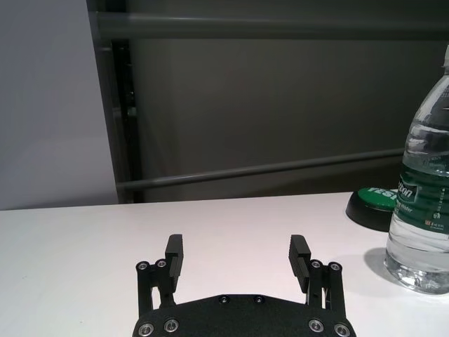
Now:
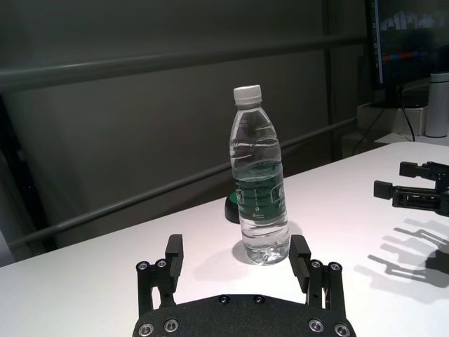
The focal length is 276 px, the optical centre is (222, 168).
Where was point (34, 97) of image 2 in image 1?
[156, 51]
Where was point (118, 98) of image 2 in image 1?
[232, 66]
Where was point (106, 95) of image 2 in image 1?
[222, 60]
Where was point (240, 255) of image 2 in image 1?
[378, 268]
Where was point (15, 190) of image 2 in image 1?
[122, 138]
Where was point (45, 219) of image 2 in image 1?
[141, 172]
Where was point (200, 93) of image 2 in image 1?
[317, 74]
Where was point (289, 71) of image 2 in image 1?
[427, 67]
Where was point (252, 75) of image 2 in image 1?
[380, 64]
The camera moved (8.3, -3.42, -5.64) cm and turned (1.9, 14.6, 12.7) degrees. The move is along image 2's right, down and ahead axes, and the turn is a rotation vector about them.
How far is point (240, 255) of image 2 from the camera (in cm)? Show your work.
In image 1: (378, 268)
Lens distortion: small
With the camera's turn undone = (378, 268) rotated by (-1.9, -14.6, -12.7) degrees = (313, 241)
Parallax in x = 313 - 240 = 73 px
Pixels from centre = 313 - 222 = 91 px
Depth = (focal length × move right - pixels from centre × move ahead) / parallax = (276 × 8.3 - 91 × (-5.64)) / 73 = (2290.8 - (-513.24)) / 73 = 2804.04 / 73 = 38.4 cm
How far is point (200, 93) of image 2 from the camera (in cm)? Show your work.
In image 1: (317, 74)
Lens distortion: small
With the camera's turn undone = (317, 74) rotated by (-1.9, -14.6, -12.7) degrees = (223, 78)
Parallax in x = 223 - 200 = 23 px
Pixels from centre = 223 - 222 = 1 px
Depth = (focal length × move right - pixels from centre × move ahead) / parallax = (276 × 8.3 - 1 × (-5.64)) / 23 = (2290.8 - (-5.64)) / 23 = 2296.44 / 23 = 99.8 cm
